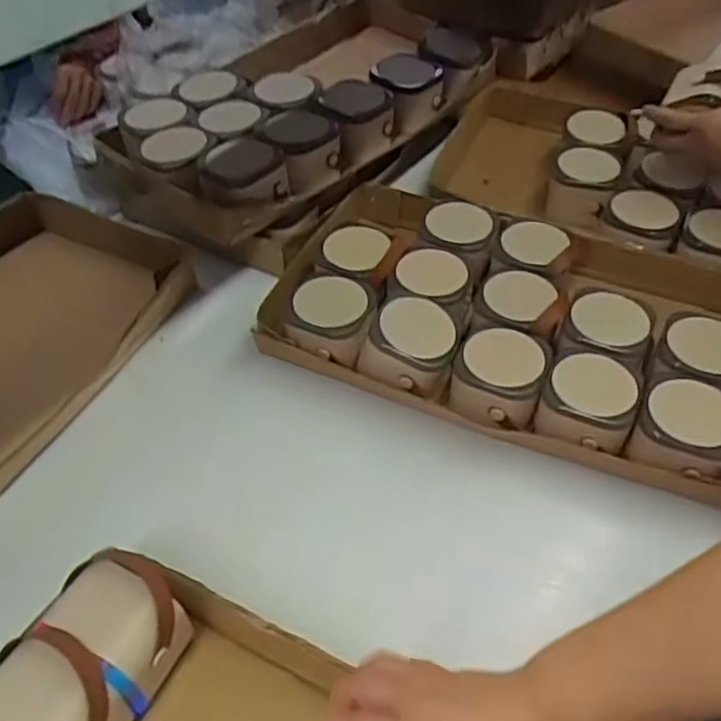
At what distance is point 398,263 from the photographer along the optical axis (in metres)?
0.789

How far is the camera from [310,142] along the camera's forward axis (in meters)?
0.831

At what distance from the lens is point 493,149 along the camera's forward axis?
109.8cm

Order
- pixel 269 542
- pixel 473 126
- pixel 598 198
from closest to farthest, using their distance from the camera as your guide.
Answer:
pixel 269 542
pixel 598 198
pixel 473 126

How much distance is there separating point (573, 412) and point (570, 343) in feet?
0.288

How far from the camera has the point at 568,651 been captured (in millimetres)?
398

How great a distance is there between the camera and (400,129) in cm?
93.9

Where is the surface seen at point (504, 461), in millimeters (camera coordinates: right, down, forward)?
(134, 95, 675)

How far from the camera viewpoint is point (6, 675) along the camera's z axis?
48.1cm

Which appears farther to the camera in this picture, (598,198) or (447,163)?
(447,163)

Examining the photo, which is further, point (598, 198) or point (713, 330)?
point (598, 198)

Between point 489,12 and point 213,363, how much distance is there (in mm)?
759

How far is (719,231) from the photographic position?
0.848 metres

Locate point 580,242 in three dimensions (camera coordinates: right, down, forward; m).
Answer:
(0.251, -0.135, 0.822)

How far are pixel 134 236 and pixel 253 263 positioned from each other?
0.484ft

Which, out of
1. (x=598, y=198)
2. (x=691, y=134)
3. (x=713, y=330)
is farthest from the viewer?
(x=598, y=198)

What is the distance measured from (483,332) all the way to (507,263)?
117 millimetres

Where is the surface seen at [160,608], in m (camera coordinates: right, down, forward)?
(-0.145, 0.179, 0.521)

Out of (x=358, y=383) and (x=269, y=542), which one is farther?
(x=358, y=383)

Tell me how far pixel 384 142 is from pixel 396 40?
0.243m

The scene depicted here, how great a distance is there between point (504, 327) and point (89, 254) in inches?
20.16

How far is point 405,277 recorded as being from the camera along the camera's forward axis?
0.779 m

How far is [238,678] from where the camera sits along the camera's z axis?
1.893ft
